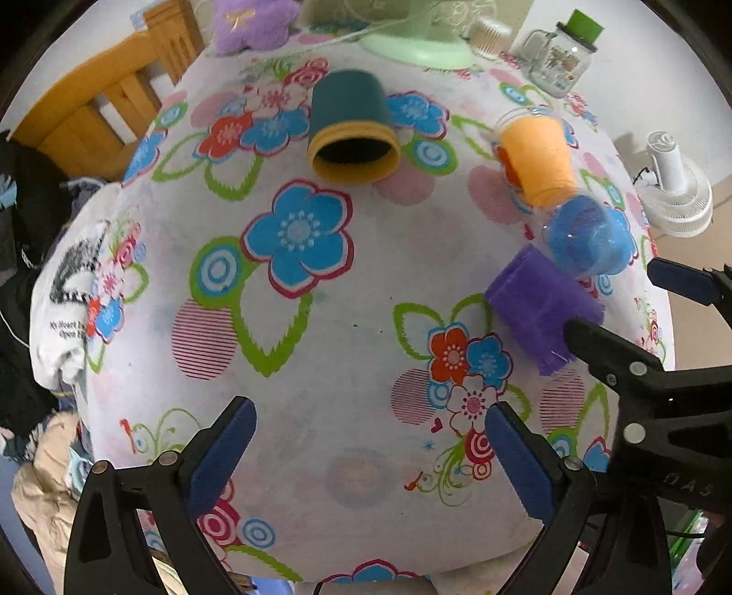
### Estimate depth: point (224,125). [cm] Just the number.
21.2

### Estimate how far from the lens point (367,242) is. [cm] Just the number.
20.0

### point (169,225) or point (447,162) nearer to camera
point (169,225)

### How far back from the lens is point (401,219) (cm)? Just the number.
20.5

